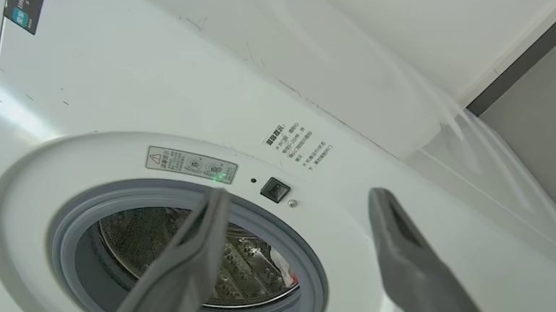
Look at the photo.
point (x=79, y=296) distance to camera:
47 centimetres
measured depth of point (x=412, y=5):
77 centimetres
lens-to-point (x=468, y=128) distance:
62 centimetres
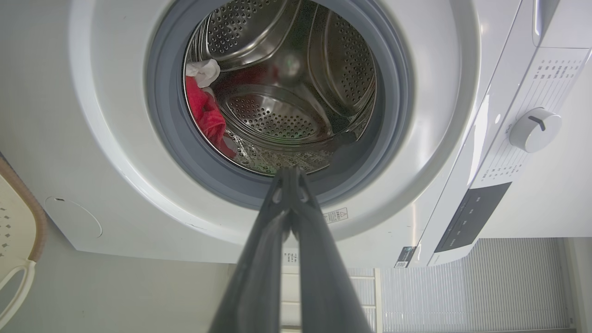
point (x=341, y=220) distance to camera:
40 centimetres
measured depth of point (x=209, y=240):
42 centimetres
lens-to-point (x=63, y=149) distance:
33 centimetres
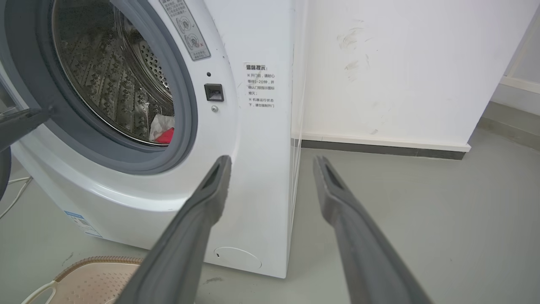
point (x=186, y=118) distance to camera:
29 centimetres
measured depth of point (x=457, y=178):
76 centimetres
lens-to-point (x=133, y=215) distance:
45 centimetres
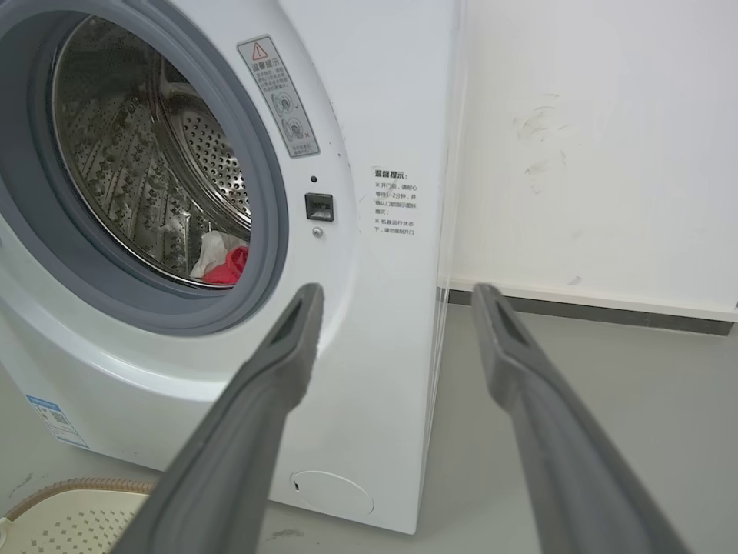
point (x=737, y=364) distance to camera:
76 centimetres
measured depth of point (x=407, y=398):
37 centimetres
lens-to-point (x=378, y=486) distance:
46 centimetres
